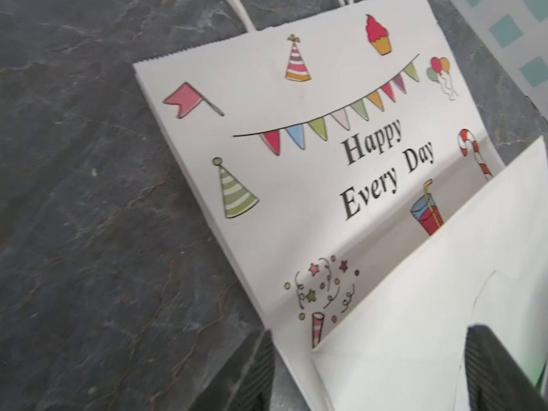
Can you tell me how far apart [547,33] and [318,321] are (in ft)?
1.226

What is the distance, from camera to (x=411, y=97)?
22.9cm

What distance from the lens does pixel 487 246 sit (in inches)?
8.18

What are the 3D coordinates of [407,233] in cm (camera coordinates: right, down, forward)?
(8.3, 1.7, 20.8)

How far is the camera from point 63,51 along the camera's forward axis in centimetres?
17.6

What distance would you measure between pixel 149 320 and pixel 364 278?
10.1cm

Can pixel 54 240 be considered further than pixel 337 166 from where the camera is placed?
No

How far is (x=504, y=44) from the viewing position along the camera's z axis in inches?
13.51

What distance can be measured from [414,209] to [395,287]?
5.6 cm

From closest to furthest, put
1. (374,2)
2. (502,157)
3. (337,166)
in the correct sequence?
(337,166)
(374,2)
(502,157)

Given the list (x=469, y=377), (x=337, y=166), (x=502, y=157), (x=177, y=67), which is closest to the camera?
(x=469, y=377)

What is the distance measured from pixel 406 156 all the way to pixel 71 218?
6.95 inches

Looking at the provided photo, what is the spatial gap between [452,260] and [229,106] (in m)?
0.151

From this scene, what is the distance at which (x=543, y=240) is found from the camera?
0.767 feet

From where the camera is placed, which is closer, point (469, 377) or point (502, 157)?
point (469, 377)

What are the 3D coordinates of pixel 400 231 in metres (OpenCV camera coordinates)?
(0.078, 0.015, 0.206)

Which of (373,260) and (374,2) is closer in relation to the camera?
(373,260)

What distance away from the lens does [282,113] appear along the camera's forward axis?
0.632 ft

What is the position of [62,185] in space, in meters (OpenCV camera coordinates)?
(-0.081, -0.010, 0.166)

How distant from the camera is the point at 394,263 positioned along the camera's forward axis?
20.0cm

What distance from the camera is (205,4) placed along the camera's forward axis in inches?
8.12

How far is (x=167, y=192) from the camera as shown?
0.583 feet

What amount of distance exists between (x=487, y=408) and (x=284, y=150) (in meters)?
0.140
